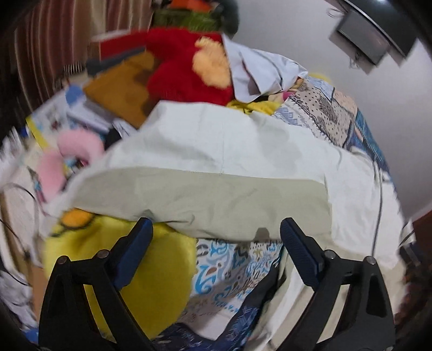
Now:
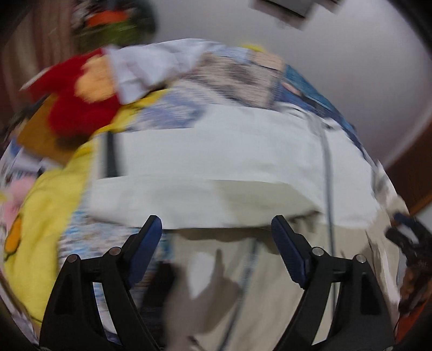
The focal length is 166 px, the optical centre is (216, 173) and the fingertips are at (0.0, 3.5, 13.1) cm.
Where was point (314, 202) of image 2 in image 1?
[367, 238]
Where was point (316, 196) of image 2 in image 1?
[369, 233]
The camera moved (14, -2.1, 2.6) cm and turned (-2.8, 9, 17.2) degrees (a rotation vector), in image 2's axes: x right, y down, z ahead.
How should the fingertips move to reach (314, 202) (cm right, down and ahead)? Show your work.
Match in image 1: (367, 238)
Lens distortion: too large to triangulate
Estimated depth ≈ 25.3 cm
Right of the camera ≈ 17.5 cm
Down from the camera ≈ 5.1 cm
From the fingertips = (right, down, depth) - fingertips = (17.5, 5.1, 25.3) - (0.0, 3.5, 13.1) = (17.5, 1.6, 12.2) cm
Would closing now pinch that exact spot? no
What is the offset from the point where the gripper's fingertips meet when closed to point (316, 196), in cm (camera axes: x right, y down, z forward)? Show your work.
Match in image 1: (369, 233)
Lens distortion: too large to triangulate
Estimated depth ≈ 25.7 cm
Right of the camera ≈ 17.9 cm
Down from the camera ≈ 4.1 cm
From the fingertips = (right, down, depth) - fingertips = (17.9, 4.1, 25.7) - (0.0, 3.5, 13.1) = (17.9, 0.6, 12.6) cm
Would closing now pinch that exact spot? no
